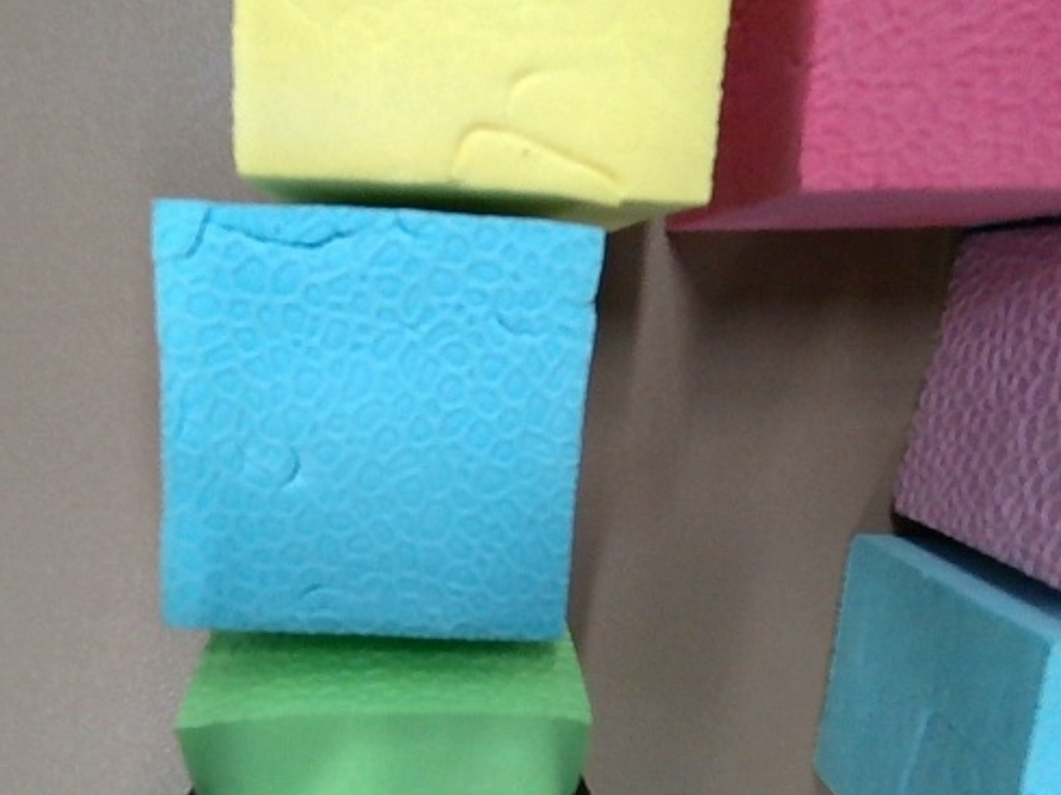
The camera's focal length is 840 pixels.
Query: Check whether the width of the light blue block at 373,369 is under 40 mm.
Result: Nope.
